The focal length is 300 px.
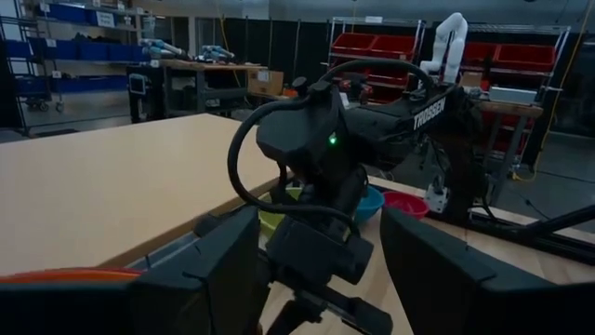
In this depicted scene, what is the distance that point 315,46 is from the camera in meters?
4.514

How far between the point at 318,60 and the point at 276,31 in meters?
0.907

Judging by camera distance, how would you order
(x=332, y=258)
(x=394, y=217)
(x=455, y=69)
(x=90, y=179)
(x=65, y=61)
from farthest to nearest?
1. (x=65, y=61)
2. (x=455, y=69)
3. (x=90, y=179)
4. (x=332, y=258)
5. (x=394, y=217)

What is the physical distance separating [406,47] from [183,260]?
4043 millimetres

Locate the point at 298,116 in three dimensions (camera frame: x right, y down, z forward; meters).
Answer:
(0.000, -0.044, 0.249)

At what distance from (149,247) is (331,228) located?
16.24 inches

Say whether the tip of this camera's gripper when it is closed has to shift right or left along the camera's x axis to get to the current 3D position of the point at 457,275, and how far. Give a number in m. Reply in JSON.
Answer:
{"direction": "right", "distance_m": 0.024}

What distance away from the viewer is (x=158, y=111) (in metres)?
3.692

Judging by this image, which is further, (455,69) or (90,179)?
(455,69)

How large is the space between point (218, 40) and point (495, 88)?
4.566 m

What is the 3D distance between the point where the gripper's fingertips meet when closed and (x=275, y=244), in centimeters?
16.5

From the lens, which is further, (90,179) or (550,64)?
(550,64)

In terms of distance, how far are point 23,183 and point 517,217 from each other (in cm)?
121.0

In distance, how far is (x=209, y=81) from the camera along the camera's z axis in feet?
12.144

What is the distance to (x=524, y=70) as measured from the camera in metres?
3.326

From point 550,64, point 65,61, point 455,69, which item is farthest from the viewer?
point 65,61

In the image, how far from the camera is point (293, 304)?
0.846 ft

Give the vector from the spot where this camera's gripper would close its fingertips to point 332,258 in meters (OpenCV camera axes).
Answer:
(0.018, 0.056, 0.146)

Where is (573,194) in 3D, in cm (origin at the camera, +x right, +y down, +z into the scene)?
(290.5, 26.4, 315.8)

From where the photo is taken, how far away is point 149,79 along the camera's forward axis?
3.608 meters

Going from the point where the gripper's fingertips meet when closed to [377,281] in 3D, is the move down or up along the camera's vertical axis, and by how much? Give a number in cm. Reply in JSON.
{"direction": "down", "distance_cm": 17.9}

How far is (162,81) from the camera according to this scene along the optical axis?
363.6cm

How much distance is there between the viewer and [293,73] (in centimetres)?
474.8

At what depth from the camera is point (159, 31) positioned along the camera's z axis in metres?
5.244

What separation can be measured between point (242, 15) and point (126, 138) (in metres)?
4.829

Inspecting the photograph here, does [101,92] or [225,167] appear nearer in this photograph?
[225,167]

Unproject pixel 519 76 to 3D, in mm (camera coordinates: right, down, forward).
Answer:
(2498, -1060, 3382)
